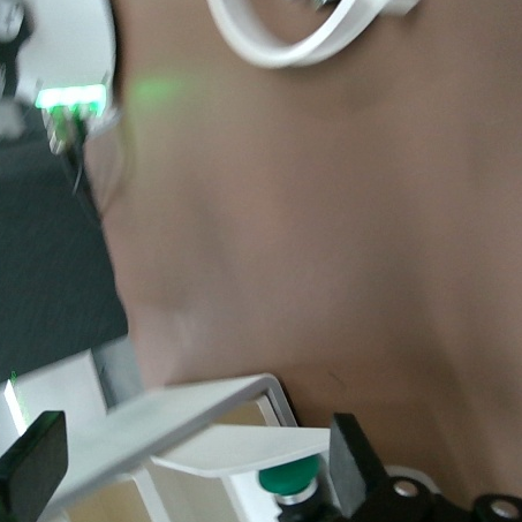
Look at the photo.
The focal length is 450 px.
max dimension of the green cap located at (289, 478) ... 35 millimetres
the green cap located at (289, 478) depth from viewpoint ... 264 millimetres
